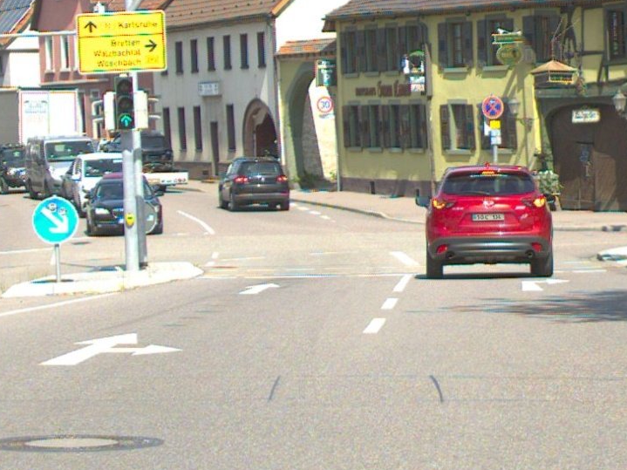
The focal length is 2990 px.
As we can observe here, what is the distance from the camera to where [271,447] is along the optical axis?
46.3ft

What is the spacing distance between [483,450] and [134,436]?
2.13 metres

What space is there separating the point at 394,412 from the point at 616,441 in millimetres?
1901

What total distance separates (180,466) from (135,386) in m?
4.78

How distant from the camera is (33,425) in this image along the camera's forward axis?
1513cm

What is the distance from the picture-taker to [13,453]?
1360 cm

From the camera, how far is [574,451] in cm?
1372

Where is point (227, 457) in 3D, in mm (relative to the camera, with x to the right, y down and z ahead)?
(-387, 994, 13506)

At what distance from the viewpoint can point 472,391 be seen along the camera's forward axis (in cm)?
1701

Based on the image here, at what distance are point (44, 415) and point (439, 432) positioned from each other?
2.41 metres

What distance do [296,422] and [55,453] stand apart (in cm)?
195

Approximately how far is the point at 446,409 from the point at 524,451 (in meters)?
2.65

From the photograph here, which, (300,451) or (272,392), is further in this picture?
(272,392)

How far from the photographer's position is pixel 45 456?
45.0 ft

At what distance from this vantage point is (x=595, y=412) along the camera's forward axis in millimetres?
15614

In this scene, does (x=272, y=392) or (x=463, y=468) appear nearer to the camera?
(x=463, y=468)

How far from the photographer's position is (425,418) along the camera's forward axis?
1552 cm

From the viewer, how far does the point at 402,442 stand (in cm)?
1407

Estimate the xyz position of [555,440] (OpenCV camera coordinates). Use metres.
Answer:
(1.14, 0.96, 14.08)

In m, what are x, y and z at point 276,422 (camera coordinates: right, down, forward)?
(-0.19, 0.95, 15.28)
